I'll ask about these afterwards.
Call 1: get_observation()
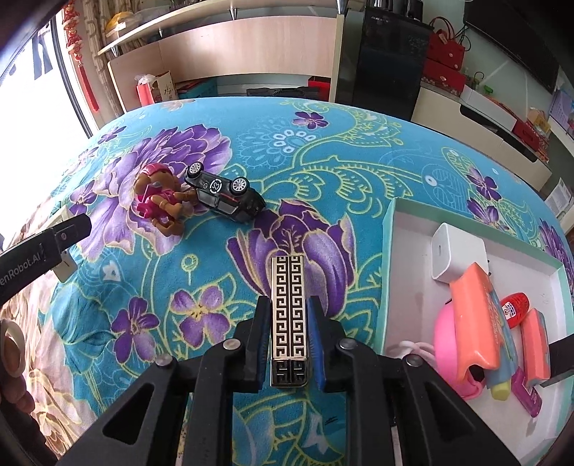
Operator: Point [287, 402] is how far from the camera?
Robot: 100 mm
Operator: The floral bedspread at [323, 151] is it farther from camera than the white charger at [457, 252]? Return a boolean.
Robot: true
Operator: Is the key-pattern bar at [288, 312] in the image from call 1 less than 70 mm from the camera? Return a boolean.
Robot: false
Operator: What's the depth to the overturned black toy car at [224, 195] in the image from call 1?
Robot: 146 mm
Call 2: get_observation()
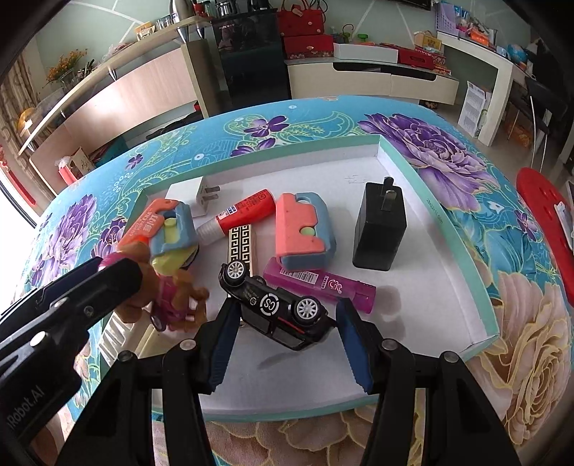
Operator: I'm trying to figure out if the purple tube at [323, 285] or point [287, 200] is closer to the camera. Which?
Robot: the purple tube at [323, 285]
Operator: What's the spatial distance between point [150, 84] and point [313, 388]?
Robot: 1574 mm
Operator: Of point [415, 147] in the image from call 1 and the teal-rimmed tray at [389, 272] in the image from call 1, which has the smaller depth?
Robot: the teal-rimmed tray at [389, 272] in the image from call 1
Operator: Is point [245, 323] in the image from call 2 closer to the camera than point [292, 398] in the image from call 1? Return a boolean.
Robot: false
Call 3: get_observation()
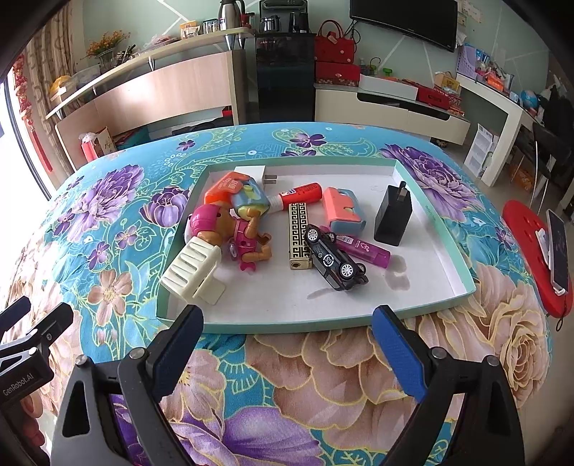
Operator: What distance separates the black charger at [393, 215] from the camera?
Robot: 195 mm
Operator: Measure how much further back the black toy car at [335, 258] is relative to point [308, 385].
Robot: 32 mm
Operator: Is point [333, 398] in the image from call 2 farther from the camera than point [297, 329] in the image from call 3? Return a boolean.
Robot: false
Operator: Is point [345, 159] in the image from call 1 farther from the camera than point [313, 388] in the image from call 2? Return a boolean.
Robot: true
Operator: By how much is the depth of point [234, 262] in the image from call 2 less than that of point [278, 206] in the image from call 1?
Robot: 57 mm
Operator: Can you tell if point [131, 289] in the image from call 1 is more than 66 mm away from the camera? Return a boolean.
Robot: true
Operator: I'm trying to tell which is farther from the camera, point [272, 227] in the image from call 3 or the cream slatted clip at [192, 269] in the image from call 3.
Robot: point [272, 227] in the image from call 3
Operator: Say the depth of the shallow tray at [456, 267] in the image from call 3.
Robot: 181 mm
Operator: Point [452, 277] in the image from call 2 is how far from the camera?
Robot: 138 mm
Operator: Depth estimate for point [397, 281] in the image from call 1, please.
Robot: 136 mm
